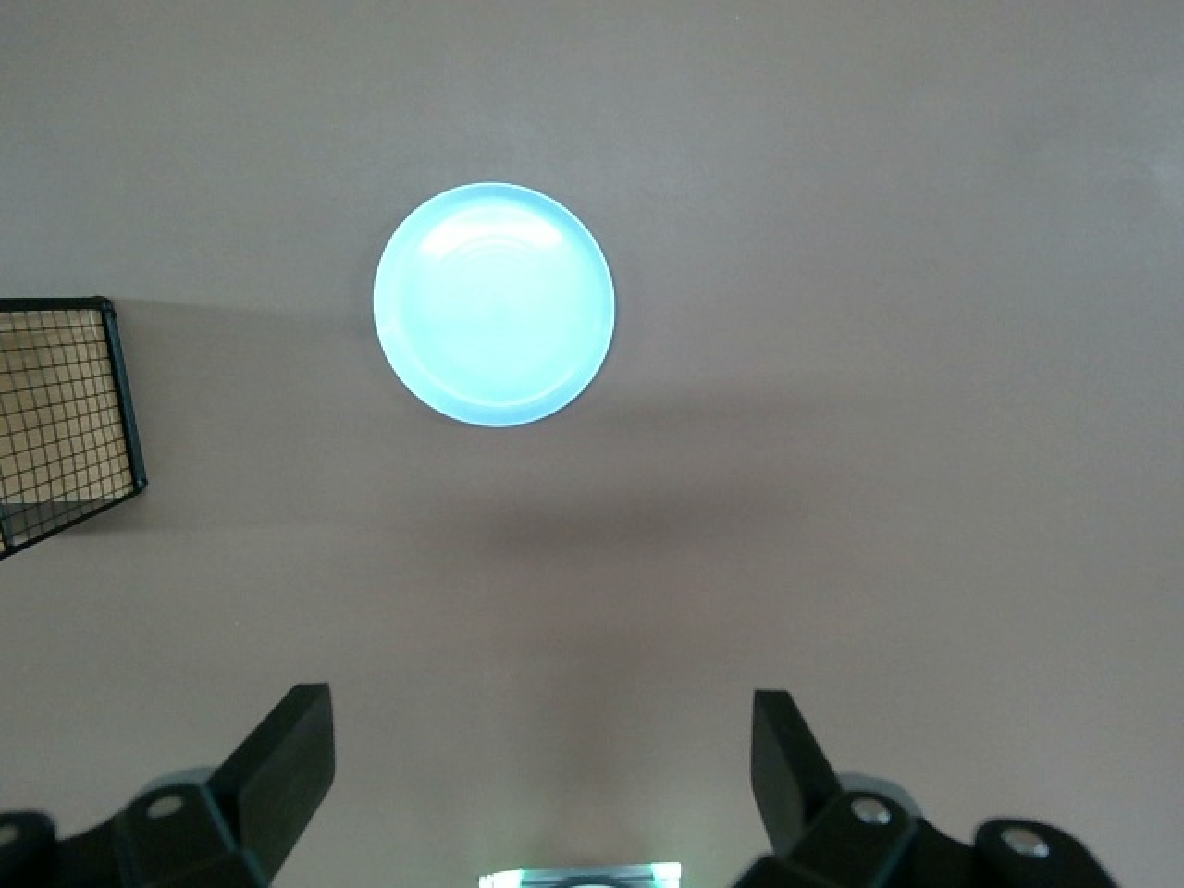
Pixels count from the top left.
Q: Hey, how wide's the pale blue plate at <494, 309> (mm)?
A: 185 millimeters.
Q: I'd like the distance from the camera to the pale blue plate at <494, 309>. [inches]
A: 22 inches.
